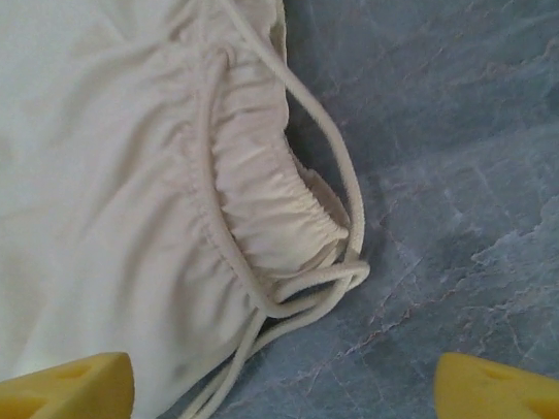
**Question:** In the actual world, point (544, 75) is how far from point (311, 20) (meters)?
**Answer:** roughly 0.110 m

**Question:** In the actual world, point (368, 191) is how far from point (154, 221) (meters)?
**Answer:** roughly 0.095 m

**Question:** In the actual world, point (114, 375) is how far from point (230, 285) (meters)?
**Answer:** roughly 0.079 m

